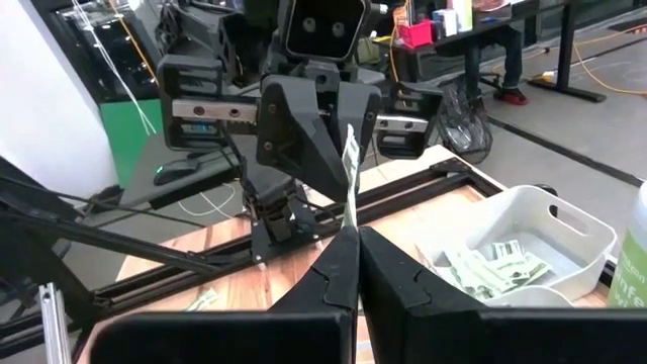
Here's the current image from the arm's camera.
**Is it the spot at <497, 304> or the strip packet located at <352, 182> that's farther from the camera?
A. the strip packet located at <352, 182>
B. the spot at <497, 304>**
B. the spot at <497, 304>

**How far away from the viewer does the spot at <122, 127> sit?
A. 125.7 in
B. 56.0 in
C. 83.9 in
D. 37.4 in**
A. 125.7 in

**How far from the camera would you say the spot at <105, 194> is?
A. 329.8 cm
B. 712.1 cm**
A. 329.8 cm

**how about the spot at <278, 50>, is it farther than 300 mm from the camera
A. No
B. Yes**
A. No

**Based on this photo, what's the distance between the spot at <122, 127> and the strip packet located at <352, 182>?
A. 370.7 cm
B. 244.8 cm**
A. 370.7 cm

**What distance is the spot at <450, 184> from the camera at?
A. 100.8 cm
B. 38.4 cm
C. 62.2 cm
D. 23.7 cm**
C. 62.2 cm

